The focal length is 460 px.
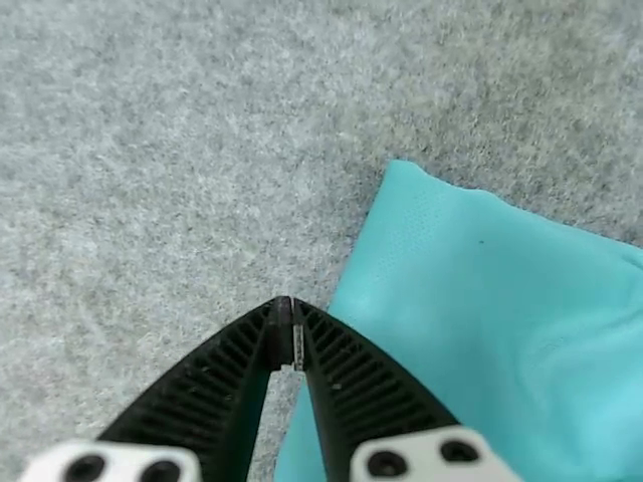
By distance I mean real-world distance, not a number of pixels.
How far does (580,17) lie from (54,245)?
194 mm

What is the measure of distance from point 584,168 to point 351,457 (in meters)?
0.143

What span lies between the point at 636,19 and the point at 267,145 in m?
0.134

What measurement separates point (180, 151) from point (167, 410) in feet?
0.302

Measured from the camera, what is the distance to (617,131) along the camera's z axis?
164mm

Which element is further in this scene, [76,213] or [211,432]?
[76,213]

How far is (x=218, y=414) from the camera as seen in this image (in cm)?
8.7

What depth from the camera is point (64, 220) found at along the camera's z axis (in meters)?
0.156

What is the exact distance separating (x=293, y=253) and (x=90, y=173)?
7.3cm

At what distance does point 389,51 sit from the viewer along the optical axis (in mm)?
152

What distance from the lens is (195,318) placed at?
0.550 feet

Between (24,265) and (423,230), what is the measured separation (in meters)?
0.135

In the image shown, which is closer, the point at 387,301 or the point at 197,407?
the point at 197,407

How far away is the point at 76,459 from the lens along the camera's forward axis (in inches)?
2.81

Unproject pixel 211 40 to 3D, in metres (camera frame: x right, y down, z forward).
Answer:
(-0.032, -0.062, 0.147)

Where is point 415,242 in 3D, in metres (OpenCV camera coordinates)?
(0.033, 0.002, 0.142)

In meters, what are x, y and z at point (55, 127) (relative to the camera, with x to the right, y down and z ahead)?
(-0.082, -0.035, 0.149)

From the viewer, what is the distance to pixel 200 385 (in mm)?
95

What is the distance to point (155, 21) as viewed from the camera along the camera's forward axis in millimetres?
144

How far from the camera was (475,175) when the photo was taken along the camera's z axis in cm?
16.4

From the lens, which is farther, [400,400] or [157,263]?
[157,263]
